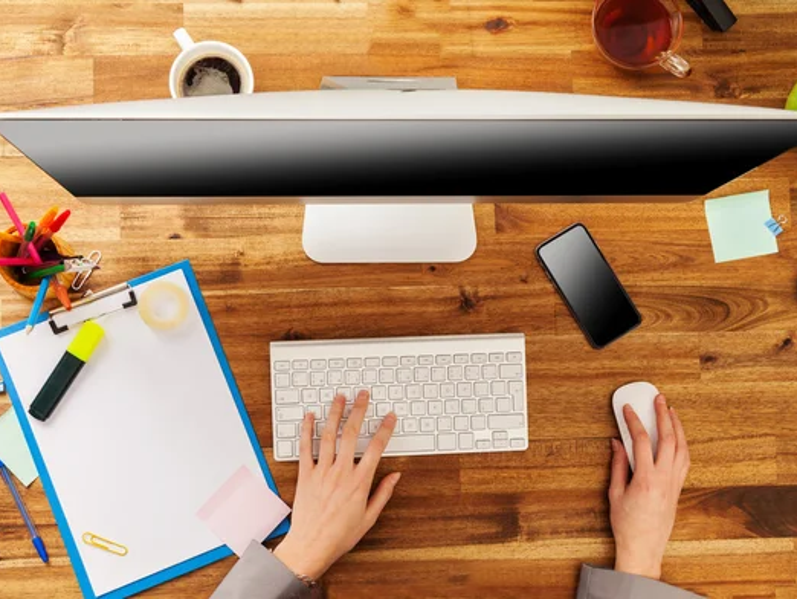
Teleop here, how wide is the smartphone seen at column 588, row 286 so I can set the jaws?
Around 0.060 meters
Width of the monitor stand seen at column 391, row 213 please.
Around 0.195 meters
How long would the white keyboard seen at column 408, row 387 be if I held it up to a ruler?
Around 0.270 meters
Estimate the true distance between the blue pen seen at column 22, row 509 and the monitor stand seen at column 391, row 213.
Around 0.501 meters
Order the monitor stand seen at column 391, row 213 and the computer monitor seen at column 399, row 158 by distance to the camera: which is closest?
The computer monitor
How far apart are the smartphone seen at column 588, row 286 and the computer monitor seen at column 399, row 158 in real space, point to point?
Around 0.353 meters
